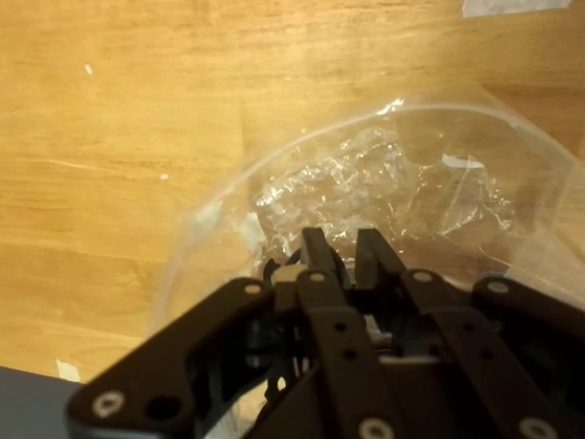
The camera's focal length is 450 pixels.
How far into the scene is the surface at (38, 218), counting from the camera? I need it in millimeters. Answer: 333
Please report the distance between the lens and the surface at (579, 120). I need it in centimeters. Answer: 21
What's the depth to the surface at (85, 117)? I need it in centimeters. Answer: 28
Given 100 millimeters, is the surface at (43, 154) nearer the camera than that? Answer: No
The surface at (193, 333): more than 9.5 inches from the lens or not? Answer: No
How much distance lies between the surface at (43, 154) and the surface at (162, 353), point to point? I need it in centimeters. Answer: 27
